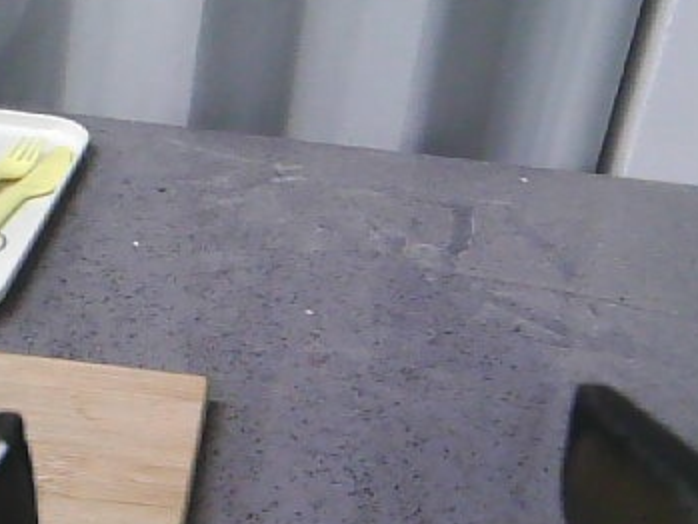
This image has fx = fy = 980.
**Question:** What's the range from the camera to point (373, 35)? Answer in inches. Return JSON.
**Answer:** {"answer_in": 29.1}

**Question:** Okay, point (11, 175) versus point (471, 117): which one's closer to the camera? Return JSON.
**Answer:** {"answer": "point (11, 175)"}

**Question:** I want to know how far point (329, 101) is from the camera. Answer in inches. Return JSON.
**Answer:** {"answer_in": 30.1}

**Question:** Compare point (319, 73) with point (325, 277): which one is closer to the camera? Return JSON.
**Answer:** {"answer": "point (325, 277)"}

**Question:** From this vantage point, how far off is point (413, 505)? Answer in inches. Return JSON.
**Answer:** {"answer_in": 16.7}

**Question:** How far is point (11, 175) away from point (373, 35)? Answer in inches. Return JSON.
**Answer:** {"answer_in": 11.3}

